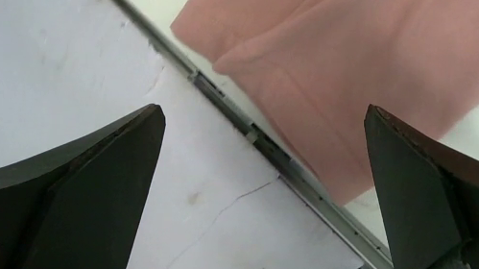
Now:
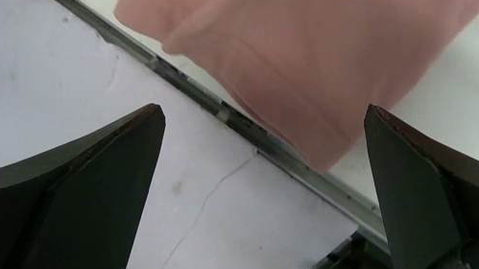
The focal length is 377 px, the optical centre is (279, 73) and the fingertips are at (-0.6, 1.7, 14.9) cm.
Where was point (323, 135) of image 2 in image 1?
[345, 171]
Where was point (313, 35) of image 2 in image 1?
[353, 79]
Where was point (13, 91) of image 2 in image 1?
[57, 82]
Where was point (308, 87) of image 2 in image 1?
[340, 125]
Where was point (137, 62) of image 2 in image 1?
[180, 74]
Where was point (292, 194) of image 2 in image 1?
[304, 222]
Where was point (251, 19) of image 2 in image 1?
[299, 55]
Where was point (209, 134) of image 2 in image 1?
[236, 153]
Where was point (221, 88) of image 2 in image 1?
[258, 113]
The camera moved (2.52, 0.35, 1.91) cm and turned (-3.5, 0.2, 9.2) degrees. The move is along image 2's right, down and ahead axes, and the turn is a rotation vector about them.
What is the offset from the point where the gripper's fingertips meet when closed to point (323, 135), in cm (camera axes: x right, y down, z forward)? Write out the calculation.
Same point in image 1: (345, 171)
Lens distortion: small
Without the rotation = (345, 171) rotated by (3.5, -0.2, -9.2) degrees = (356, 135)
Parallax in x = 356 - 323 = 33 px
Pixels from centre = 356 - 279 = 77 px
Depth = (focal length * move right - pixels from centre * move ahead) / parallax = (377 * 2.52 - 77 * 1.91) / 33 = (950.04 - 147.07) / 33 = 802.97 / 33 = 24.3 cm
Right of the camera = (x - centre x) * depth / focal length = (323 - 279) * 24.3 / 377 = 2.8 cm
Down from the camera = (y - centre y) * depth / focal length = (135 - 73) * 24.3 / 377 = 4.0 cm
Offset = (right, down, depth) - fingertips = (2.8, 4.0, 24.3) - (-0.6, 1.7, 14.9) = (3.4, 2.3, 9.4) cm
Between the fingers? no
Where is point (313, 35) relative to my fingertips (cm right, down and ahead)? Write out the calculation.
Same point in image 1: (353, 79)
Lens distortion: small
Without the rotation = (353, 79) rotated by (3.5, -0.2, -9.2) degrees = (350, 44)
Parallax in x = 350 - 313 = 37 px
Pixels from centre = 350 - 279 = 71 px
Depth = (focal length * move right - pixels from centre * move ahead) / parallax = (377 * 2.52 - 71 * 1.91) / 37 = (950.04 - 135.61) / 37 = 814.43 / 37 = 22.0 cm
Right of the camera = (x - centre x) * depth / focal length = (313 - 279) * 22.0 / 377 = 2.0 cm
Down from the camera = (y - centre y) * depth / focal length = (35 - 73) * 22.0 / 377 = -2.2 cm
Offset = (right, down, depth) - fingertips = (2.0, -2.2, 22.0) - (-0.6, 1.7, 14.9) = (2.6, -3.9, 7.1) cm
Between the fingers? no
